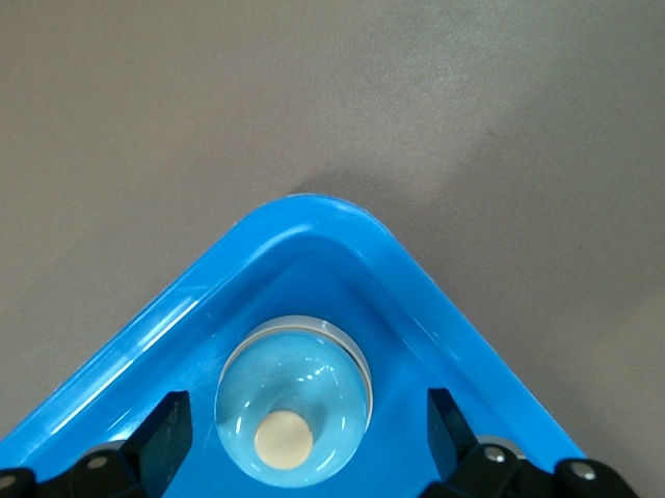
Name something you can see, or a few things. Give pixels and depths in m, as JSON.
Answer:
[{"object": "bell", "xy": [294, 415], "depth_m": 0.134}]

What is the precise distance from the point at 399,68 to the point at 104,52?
4.85 inches

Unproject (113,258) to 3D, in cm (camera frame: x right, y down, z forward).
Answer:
(-9.7, 0.4, 17.6)

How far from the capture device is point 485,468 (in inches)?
3.88

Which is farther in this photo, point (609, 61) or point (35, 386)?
point (35, 386)

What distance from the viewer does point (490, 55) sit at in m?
0.162

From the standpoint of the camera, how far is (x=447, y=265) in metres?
0.171

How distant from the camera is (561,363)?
17.4 centimetres

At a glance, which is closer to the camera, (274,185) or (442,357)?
(442,357)

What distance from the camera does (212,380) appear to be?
0.575 ft

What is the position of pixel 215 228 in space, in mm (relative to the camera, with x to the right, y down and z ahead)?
(-51, -9, 173)

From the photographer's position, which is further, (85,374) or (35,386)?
(35,386)

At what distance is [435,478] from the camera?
177 mm

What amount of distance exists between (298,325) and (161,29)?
0.442 ft

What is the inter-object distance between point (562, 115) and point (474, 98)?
3.7cm

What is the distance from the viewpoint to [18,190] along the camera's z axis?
0.174m

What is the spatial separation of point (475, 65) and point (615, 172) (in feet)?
0.240

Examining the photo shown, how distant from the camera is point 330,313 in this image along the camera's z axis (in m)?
0.171
